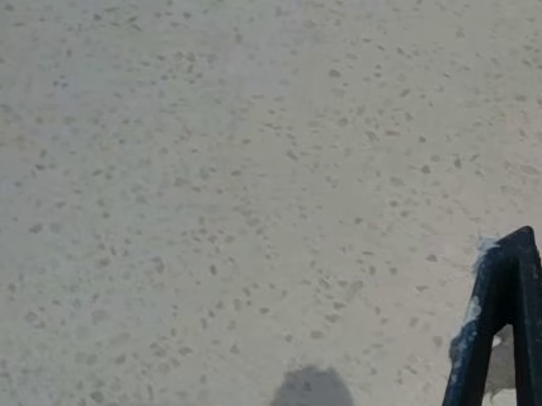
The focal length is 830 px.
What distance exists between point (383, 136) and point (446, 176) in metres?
0.03

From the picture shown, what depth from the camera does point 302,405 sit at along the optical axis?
277 mm

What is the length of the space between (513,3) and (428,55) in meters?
0.05

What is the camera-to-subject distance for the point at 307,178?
31.8 cm

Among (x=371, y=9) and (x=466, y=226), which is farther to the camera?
(x=371, y=9)

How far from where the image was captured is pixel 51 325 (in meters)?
0.30

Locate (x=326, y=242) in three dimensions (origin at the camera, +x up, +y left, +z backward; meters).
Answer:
(-0.015, -0.021, -0.304)

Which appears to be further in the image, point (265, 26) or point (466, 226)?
point (265, 26)

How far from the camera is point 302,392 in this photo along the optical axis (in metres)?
0.28

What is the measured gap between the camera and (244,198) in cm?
31.7

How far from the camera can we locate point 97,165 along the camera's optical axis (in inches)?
13.06

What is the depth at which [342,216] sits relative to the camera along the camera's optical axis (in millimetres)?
308

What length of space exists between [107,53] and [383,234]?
135 millimetres

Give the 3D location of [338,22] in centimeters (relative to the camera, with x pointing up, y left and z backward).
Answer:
(7.4, -2.9, -35.0)

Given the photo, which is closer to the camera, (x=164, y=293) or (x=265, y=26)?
(x=164, y=293)

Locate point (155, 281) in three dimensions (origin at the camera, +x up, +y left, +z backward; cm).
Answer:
(-2.8, 3.9, -30.6)

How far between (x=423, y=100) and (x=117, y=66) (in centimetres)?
12.1

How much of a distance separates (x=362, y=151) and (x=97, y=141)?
0.10m

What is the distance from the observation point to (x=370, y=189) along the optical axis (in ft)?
1.02

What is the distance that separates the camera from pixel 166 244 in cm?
31.2

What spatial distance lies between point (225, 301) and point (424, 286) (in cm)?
7.1
